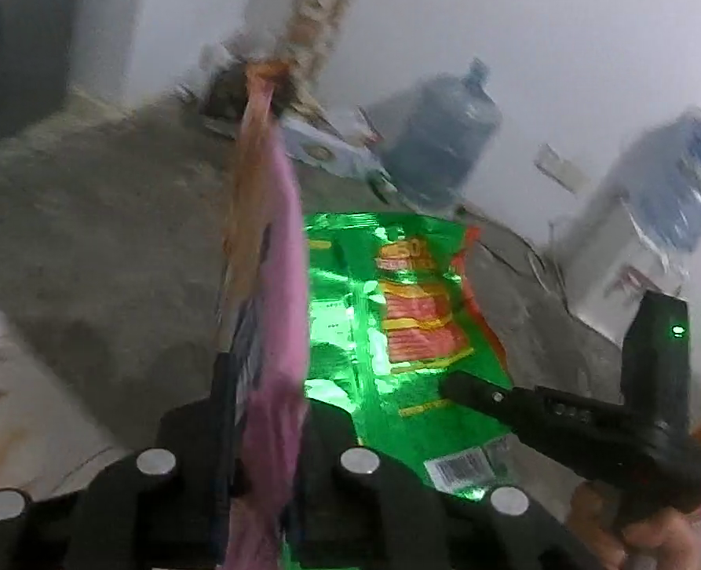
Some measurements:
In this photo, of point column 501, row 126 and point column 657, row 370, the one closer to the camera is point column 657, row 370.
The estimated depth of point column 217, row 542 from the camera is 7 cm.
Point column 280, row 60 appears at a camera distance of 139 cm.
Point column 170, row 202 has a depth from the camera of 105 cm.
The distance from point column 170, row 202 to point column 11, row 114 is 48 cm.
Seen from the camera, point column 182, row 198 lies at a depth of 107 cm.
